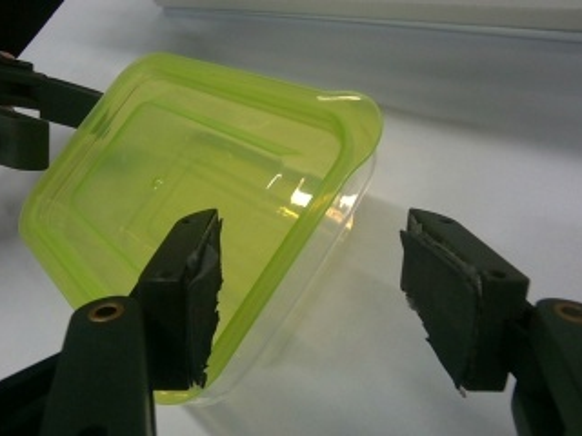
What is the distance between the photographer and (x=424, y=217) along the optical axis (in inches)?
3.91

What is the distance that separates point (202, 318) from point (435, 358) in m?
0.088

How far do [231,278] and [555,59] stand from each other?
15.7 cm

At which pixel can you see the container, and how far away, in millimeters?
[168,171], 198 millimeters

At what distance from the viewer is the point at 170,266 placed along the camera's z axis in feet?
0.242

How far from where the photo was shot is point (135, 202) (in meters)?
0.196

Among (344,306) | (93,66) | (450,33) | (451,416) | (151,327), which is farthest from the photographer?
(93,66)

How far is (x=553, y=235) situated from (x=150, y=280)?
0.128 m

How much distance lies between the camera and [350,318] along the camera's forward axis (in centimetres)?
15.0

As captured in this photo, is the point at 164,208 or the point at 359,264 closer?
the point at 359,264

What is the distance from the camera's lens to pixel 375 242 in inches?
6.23

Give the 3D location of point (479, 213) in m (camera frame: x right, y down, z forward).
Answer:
(0.068, -0.002, 0.145)

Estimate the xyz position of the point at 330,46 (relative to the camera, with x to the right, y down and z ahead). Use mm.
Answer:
(21, -94, 216)

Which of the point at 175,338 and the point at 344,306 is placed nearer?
the point at 175,338

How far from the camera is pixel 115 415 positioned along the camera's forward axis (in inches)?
1.86

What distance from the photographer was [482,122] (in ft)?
0.522

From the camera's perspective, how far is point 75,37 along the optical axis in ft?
1.246

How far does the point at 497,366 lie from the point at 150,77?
0.188 metres
